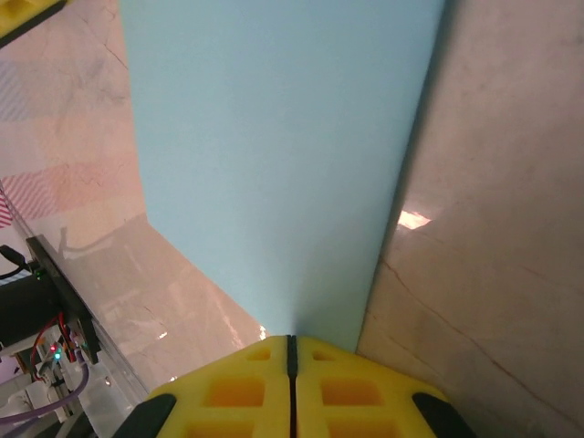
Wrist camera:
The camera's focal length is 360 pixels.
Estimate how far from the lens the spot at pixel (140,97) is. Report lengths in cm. 11.3 cm.
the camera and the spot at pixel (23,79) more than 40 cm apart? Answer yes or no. No.
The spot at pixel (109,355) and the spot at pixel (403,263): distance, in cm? 34.4 cm.
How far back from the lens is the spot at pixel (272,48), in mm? 67 mm.
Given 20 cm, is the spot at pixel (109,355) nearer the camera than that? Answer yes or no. No.
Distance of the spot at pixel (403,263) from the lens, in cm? 6.2 cm.
